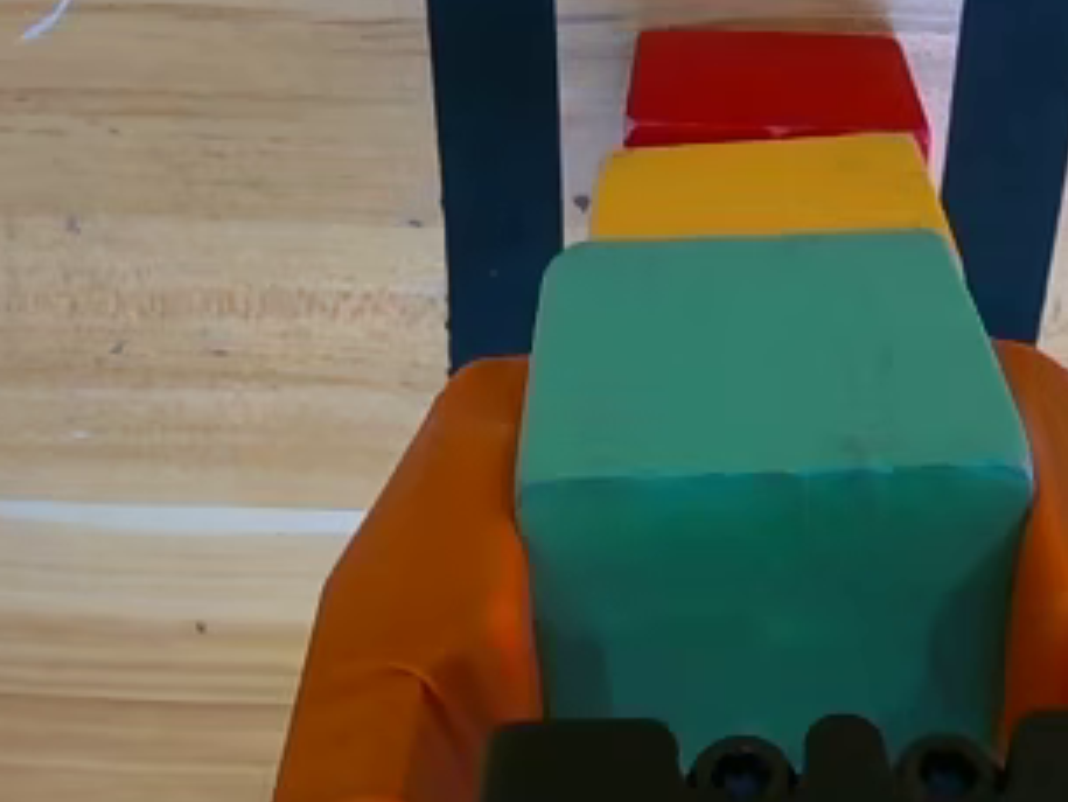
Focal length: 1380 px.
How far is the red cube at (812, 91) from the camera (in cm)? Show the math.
True size ≈ 4.1 cm
Edge pixels: (632, 81), (919, 98)
Size in the image = √((919 - 632)² + (98 - 81)²) = 288 px
Depth = focal length · true size / size in the image = 1380 · 4.1 / 288 = 19.6 cm
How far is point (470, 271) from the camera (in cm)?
23.5
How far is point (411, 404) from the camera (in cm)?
24.8
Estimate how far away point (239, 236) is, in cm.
23.3
